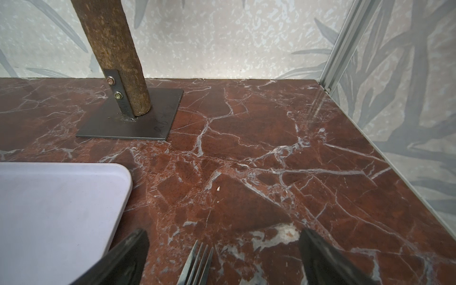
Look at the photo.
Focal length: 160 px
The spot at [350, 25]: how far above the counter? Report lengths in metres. 0.11
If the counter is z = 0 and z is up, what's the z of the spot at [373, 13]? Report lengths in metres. 0.13
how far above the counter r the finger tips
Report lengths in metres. 0.08
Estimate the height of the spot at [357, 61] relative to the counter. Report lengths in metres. 0.05
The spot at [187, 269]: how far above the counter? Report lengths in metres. 0.00
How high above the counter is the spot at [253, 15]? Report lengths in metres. 0.12
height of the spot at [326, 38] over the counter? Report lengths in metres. 0.08
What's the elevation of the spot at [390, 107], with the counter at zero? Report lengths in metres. 0.02
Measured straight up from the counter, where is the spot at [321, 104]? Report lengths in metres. 0.00
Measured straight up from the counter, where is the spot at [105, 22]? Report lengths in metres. 0.13
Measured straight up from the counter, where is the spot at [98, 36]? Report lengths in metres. 0.12
